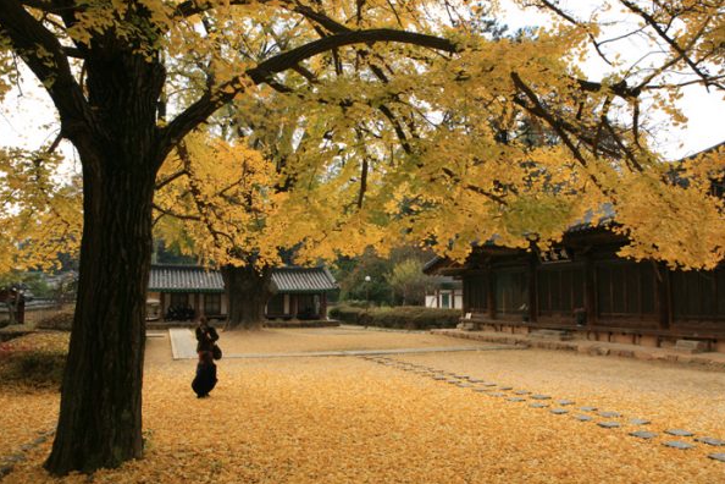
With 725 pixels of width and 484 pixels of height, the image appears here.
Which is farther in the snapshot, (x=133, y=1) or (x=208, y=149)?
(x=208, y=149)

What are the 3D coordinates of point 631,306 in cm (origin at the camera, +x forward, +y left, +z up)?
(1576, -786, -187)

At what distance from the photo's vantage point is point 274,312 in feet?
116

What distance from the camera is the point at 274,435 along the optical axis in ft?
20.5

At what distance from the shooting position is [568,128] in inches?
233

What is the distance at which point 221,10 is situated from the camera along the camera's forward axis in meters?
4.36

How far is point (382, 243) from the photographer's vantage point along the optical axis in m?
7.68

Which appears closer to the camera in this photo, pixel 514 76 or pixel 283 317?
pixel 514 76

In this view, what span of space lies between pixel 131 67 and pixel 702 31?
17.4ft

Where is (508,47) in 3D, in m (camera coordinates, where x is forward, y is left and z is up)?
(4.64, -1.25, 1.67)

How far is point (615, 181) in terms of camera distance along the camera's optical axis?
5695 mm

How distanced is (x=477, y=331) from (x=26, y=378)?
17051 millimetres

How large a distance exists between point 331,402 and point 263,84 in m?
4.82

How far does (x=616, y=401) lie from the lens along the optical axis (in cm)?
832

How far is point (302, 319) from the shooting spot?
3482 cm

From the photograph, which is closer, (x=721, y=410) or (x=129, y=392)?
(x=129, y=392)

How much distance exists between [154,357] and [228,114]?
12.1 meters

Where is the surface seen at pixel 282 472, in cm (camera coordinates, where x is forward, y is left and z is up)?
(494, 73, -211)

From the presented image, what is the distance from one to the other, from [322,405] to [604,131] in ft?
19.4

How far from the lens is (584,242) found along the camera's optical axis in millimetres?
16687

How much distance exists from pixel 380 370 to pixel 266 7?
8977 millimetres

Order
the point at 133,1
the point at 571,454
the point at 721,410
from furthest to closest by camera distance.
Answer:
1. the point at 721,410
2. the point at 571,454
3. the point at 133,1

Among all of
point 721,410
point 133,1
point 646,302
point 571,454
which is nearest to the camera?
point 133,1
